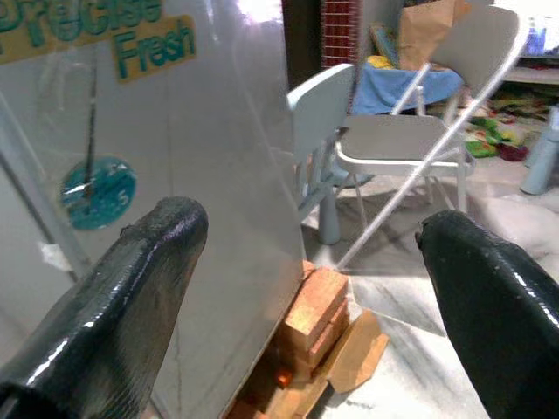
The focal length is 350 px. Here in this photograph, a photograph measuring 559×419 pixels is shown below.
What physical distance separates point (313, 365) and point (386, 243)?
560mm

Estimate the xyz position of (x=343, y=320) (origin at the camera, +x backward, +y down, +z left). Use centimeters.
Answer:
(-91.7, 30.0, -16.5)

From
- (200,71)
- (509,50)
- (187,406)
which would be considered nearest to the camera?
(200,71)

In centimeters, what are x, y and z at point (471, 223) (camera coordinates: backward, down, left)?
(-8.9, 0.4, -4.8)

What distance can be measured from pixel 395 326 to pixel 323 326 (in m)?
0.264

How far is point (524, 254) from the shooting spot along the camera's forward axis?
7.3 centimetres

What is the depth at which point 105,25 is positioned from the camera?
309 millimetres

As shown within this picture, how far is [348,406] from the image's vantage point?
0.820m

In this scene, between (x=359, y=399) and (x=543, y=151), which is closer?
(x=359, y=399)

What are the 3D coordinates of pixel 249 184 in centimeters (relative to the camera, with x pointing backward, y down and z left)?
(-57.8, -3.4, 5.0)

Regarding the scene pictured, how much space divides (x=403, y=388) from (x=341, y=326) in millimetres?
199

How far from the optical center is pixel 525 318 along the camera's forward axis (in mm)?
63

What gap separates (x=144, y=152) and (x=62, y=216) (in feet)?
0.338

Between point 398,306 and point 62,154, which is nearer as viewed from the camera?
point 62,154

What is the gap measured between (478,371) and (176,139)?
1.276 ft

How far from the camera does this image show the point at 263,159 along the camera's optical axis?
608 mm

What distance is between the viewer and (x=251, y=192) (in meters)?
0.588

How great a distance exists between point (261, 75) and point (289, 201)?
274mm

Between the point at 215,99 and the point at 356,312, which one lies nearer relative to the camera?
the point at 215,99

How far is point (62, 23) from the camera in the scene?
0.279 meters

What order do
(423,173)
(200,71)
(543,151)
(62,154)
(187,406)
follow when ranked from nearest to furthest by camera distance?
(62,154), (200,71), (187,406), (423,173), (543,151)

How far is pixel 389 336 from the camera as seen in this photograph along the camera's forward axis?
37.32 inches

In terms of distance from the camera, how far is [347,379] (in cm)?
83.5
